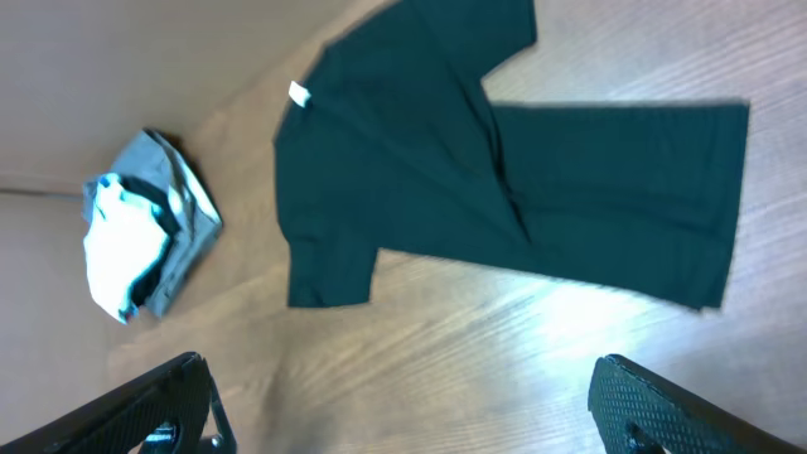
For alignment with the black fabric at column 584, row 193, what lateral step should the arm take? (in inches)
7.7 inches to the right

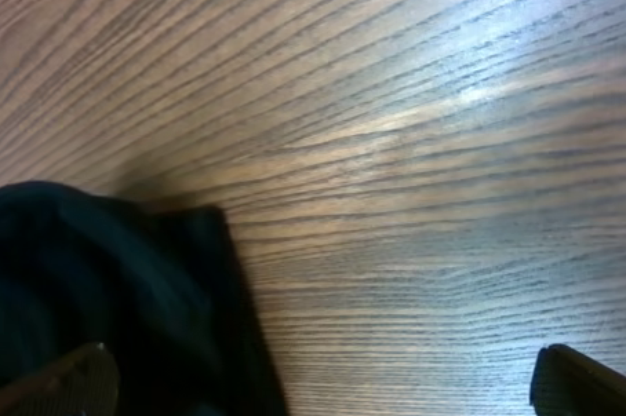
For alignment with the black fabric at column 62, row 272, what lateral step should the arm take? (in inches)
5.1 inches to the left

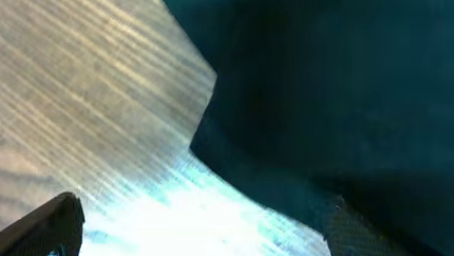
For alignment with the black fabric at column 356, row 3, what lateral step should the arm take? (in inches)
1.8 inches to the right

